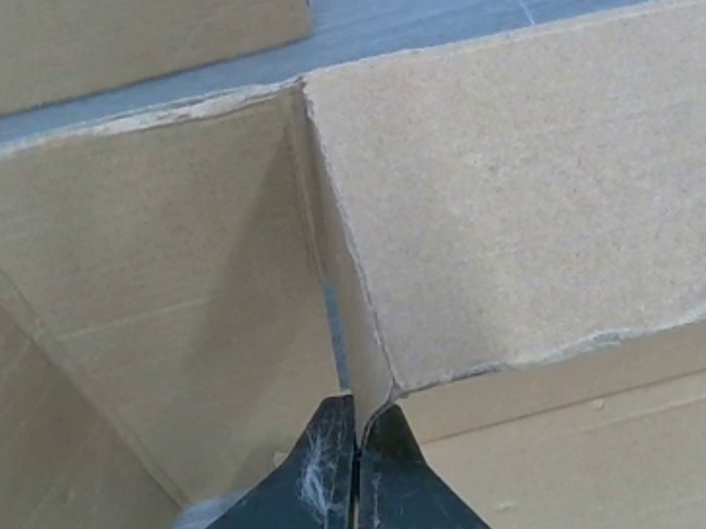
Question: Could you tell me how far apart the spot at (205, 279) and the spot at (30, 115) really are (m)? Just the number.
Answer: 0.195

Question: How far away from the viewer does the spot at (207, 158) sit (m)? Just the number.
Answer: 0.150

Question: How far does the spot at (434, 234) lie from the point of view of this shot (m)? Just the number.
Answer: 0.115

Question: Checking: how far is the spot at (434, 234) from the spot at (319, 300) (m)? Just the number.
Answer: 0.081

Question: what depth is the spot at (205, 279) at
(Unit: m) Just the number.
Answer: 0.178

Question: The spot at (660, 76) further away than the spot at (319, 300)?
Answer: nope

